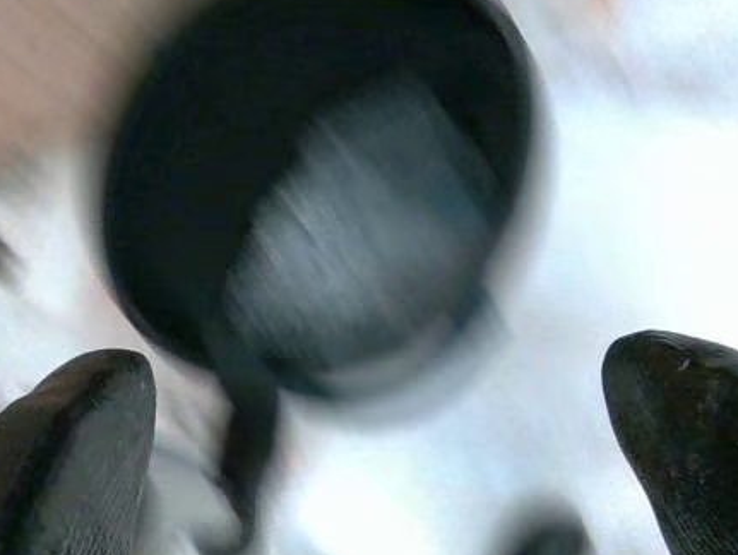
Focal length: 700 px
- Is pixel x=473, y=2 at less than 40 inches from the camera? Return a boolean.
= true
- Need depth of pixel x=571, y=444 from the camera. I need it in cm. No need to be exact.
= 60
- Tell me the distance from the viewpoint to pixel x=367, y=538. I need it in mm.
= 632
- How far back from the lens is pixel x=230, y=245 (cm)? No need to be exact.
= 55
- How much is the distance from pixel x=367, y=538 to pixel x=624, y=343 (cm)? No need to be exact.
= 58
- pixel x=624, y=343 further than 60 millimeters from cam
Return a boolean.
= true
